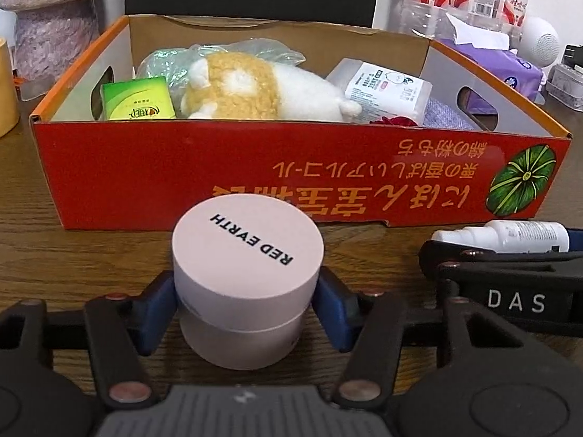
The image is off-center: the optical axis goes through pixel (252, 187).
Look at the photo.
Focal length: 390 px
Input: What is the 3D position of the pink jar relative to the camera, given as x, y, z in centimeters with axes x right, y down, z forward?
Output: (0.1, 3.0, 12.2)
